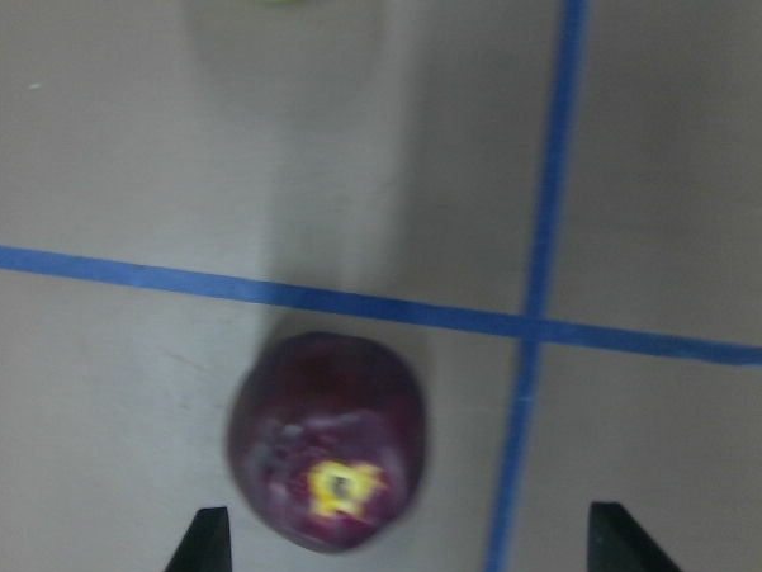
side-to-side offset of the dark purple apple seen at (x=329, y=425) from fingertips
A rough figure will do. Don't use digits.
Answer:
Twenty-three millimetres to the left.
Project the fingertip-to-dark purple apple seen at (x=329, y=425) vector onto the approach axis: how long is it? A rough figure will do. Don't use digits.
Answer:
Thirty-one millimetres.
